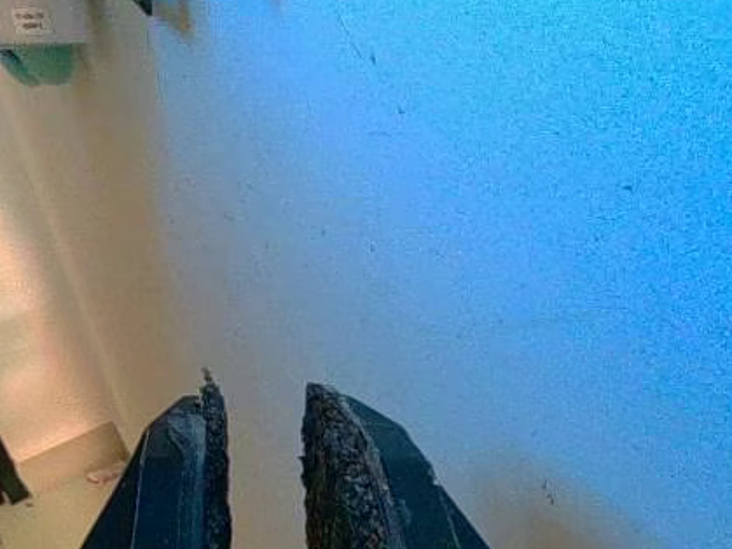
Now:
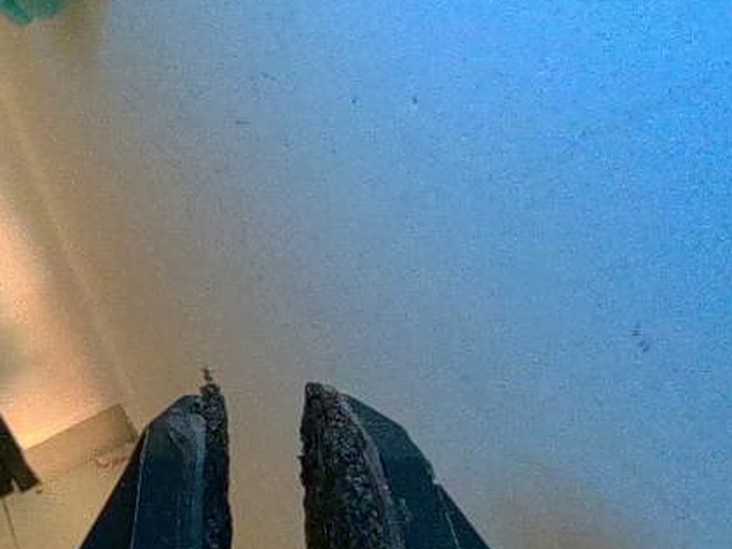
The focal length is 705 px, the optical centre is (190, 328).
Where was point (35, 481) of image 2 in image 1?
[26, 495]
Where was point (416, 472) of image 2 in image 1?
on the gripper
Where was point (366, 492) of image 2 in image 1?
on the gripper
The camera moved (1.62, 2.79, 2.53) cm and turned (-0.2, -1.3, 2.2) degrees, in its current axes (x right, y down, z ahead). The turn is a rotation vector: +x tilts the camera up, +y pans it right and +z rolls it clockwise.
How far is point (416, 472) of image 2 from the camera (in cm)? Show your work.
Match in image 1: it moves with the camera, so can't triangulate
Depth by eye: about 8.4 cm
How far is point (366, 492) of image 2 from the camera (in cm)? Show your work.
Match in image 1: it moves with the camera, so can't triangulate
Depth by eye: about 8.2 cm
